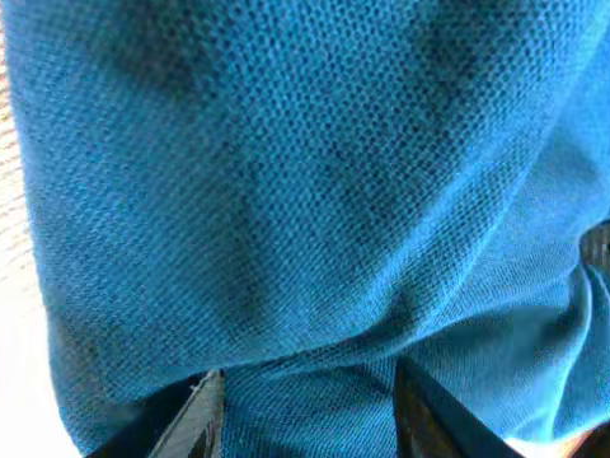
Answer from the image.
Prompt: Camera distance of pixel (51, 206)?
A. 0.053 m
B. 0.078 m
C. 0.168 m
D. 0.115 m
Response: B

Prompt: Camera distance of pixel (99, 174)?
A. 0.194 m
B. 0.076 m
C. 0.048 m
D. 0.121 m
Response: B

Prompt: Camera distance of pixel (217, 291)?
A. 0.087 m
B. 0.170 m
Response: A

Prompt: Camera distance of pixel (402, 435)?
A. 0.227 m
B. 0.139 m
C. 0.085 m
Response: C

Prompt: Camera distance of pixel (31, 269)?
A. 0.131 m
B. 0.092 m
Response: B

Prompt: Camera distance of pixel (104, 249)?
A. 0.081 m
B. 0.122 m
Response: A

